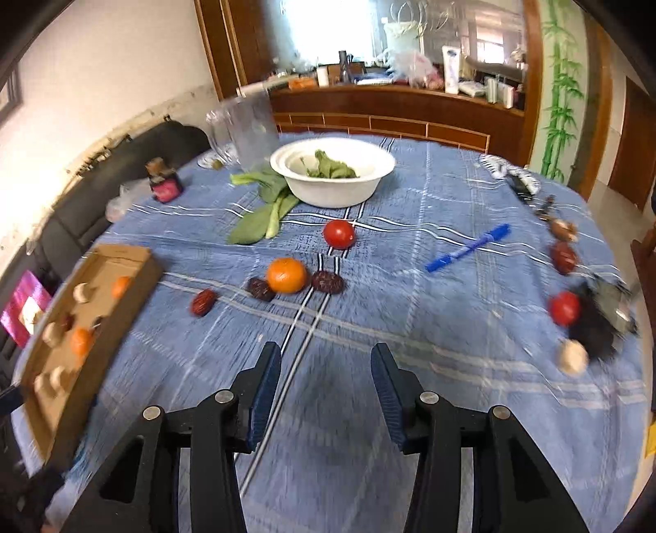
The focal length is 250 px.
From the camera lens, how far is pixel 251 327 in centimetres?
20.6

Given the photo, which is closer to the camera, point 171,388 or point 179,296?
point 171,388

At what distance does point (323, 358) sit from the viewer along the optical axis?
0.182 metres

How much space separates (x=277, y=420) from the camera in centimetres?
15.5

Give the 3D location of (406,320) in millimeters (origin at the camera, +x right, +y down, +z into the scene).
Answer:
(66, 30, 192)

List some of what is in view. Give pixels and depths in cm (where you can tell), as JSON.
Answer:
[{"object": "white bowl", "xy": [332, 192], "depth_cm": 26.4}, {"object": "tomato", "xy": [339, 234], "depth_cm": 24.2}, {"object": "glass mug", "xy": [250, 131]}, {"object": "blue pen", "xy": [468, 248], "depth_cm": 22.9}, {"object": "date", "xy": [564, 256]}, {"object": "red jar", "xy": [165, 187], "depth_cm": 39.1}]

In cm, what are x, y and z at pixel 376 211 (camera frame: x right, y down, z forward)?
(6.2, -8.5, 28.5)

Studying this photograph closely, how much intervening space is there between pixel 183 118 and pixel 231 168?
48.56 inches

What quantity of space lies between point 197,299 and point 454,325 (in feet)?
0.747

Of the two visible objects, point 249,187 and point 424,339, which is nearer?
point 424,339

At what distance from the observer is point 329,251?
25.6 cm

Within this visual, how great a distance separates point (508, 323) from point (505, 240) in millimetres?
114

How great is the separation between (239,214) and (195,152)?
1.172 metres

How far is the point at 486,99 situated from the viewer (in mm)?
488

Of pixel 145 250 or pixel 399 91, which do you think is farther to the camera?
pixel 399 91

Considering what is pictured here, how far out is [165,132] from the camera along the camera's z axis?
0.953 m

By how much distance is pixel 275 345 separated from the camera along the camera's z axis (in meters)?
0.115

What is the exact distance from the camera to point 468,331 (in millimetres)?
175
